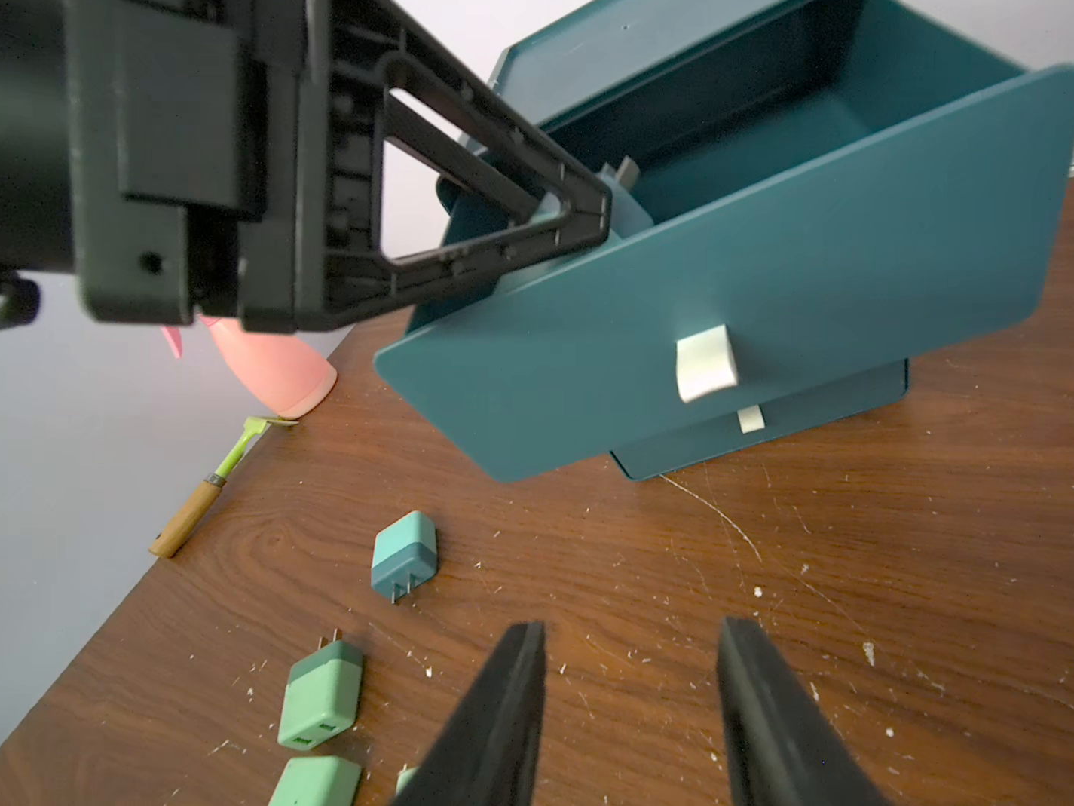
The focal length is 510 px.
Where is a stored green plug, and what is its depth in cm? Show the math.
Position in the image: (322, 691)
Edges: (286, 688), (357, 701)
Size in pixels = √((357 - 286)² + (701 - 688)²) = 72 px
Physical size ≈ 4.9 cm
Distance from the camera = focal length · physical size / size in pixels = 510 · 4.9 / 72 = 34.7 cm
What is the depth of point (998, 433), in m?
0.28
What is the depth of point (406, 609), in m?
0.38
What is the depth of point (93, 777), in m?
0.40
